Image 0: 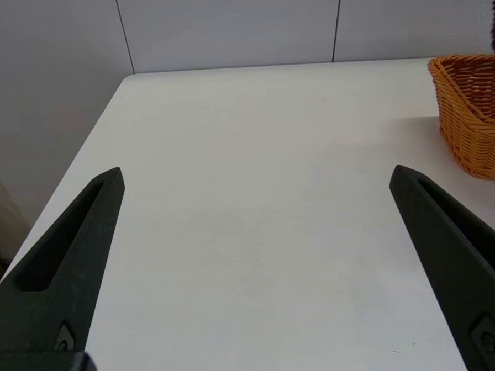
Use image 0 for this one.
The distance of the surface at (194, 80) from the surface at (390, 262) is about 506 mm.
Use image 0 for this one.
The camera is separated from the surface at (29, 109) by 780 mm.
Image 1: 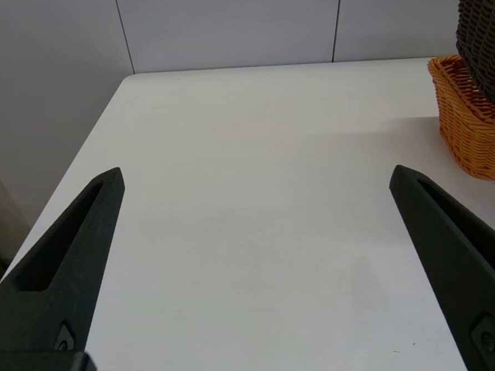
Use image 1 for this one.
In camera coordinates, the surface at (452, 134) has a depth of 451 mm.
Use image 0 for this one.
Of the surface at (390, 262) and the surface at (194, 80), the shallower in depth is the surface at (390, 262).
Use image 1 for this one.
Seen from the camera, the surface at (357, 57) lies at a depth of 731 mm.
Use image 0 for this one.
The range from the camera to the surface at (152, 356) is 279 mm.
